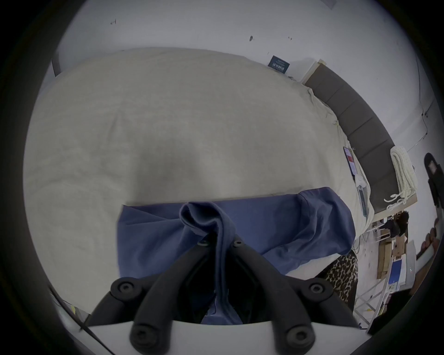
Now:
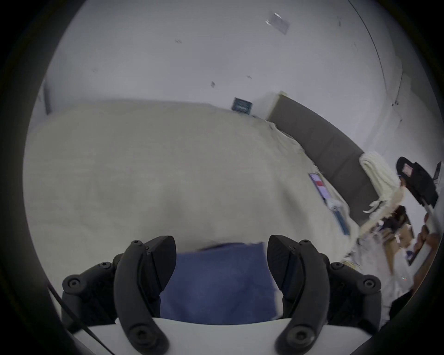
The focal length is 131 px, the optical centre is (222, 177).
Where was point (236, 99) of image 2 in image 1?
[274, 57]
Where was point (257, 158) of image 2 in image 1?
[301, 117]
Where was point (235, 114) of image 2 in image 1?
[272, 71]
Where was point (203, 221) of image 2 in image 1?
[262, 169]
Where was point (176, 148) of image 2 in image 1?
[224, 89]
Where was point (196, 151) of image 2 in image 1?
[245, 96]
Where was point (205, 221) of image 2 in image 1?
[264, 169]
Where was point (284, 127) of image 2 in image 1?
[320, 95]
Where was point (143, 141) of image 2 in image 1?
[184, 79]
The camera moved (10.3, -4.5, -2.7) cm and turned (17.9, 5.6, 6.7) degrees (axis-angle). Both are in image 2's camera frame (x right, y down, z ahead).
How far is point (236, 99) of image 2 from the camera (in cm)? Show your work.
In image 1: (274, 57)
Lens distortion: too large to triangulate
Estimated depth ≈ 101.1 cm
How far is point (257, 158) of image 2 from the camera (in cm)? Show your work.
In image 1: (301, 117)
Lens distortion: too large to triangulate
Estimated depth ≈ 54.9 cm
